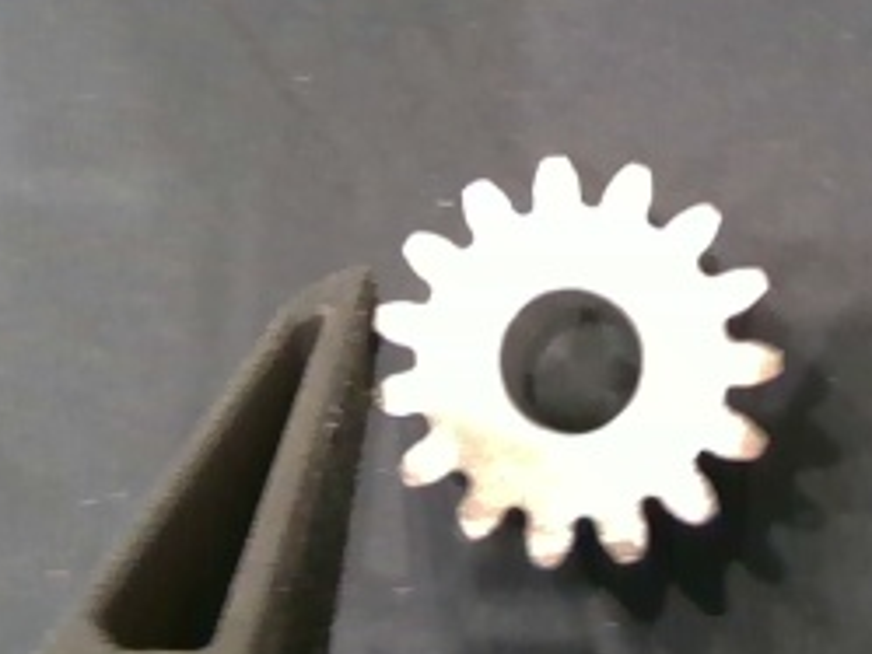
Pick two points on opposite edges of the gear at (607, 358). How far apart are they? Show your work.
True size ≈ 3.6 cm
Edges: (413, 368), (777, 351)
Apparent size = √((777 - 413)² + (368 - 351)²) = 364 px
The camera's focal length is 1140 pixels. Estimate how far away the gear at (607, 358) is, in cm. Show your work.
Depth = focal length · true size / apparent size = 1140 · 3.6 / 364 = 11.3 cm
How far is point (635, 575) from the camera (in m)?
0.137
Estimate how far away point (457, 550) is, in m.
0.138
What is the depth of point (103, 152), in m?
0.144
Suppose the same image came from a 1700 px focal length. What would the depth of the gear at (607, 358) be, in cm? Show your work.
Depth = focal length · true size / apparent size = 1700 · 3.6 / 364 = 16.8 cm
